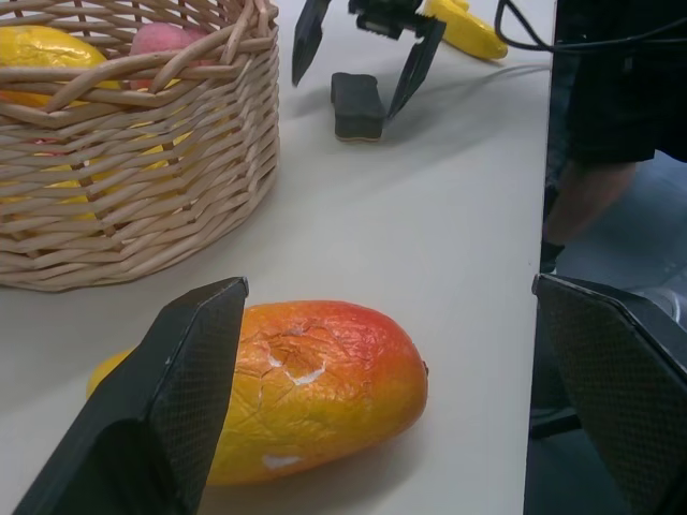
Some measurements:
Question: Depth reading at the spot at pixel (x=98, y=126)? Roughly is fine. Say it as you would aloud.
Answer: fifteen centimetres

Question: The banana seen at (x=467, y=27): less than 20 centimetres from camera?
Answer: no

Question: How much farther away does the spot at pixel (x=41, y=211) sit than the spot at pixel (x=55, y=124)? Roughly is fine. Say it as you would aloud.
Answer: three centimetres

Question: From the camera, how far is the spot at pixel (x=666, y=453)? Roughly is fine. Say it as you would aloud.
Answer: six centimetres

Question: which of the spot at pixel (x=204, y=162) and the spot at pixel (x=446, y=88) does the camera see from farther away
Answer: the spot at pixel (x=446, y=88)

